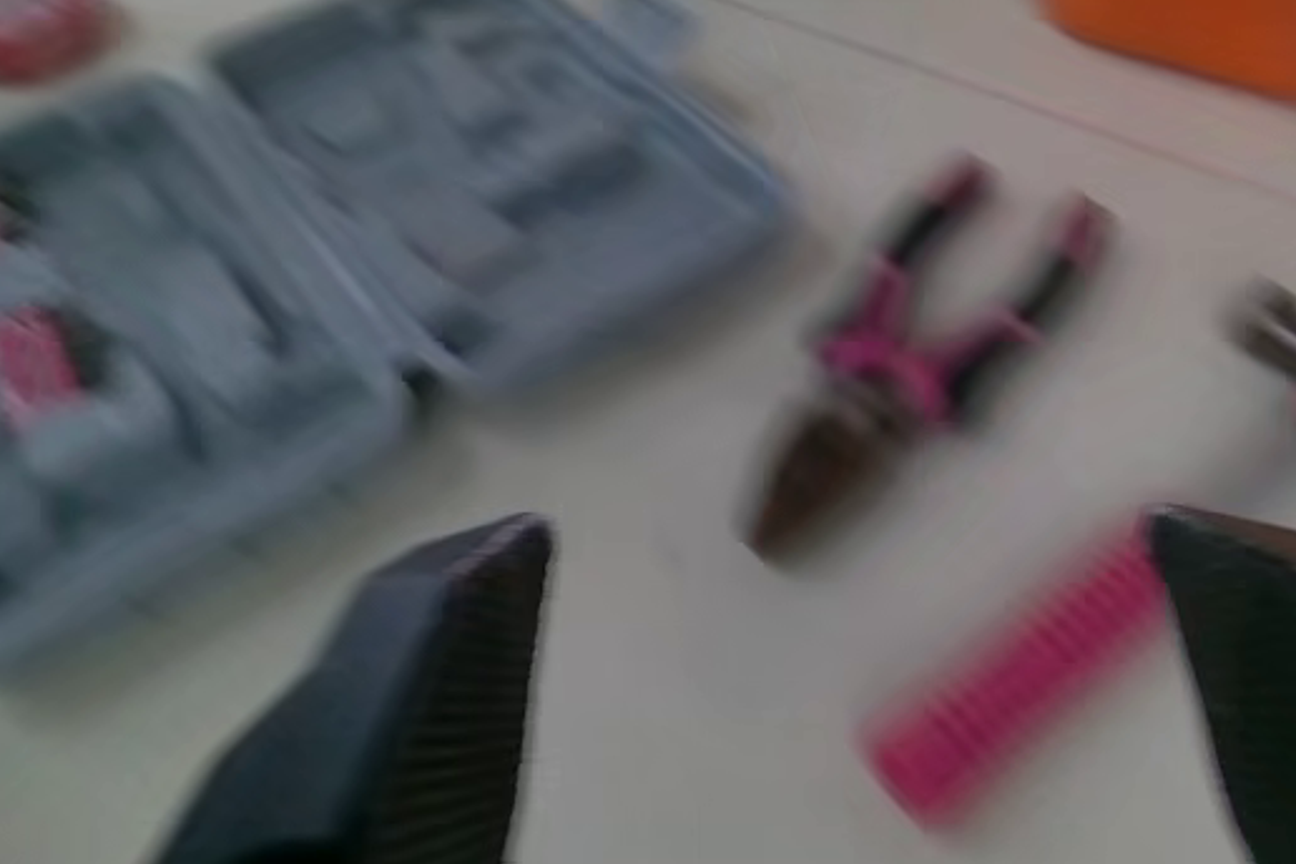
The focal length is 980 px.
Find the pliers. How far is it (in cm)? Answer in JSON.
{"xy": [895, 388], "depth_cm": 26.0}
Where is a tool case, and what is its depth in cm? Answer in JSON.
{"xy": [425, 179], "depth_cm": 31.0}
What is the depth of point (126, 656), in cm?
21.7
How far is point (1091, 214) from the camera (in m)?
0.295
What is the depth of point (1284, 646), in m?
0.075
